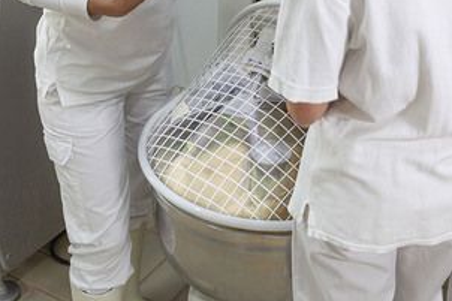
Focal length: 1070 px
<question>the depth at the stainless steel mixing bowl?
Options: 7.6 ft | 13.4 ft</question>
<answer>7.6 ft</answer>
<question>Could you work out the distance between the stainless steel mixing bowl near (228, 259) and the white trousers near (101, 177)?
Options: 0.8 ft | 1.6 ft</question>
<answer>1.6 ft</answer>
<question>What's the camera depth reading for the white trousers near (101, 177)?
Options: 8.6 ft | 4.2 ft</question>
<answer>8.6 ft</answer>
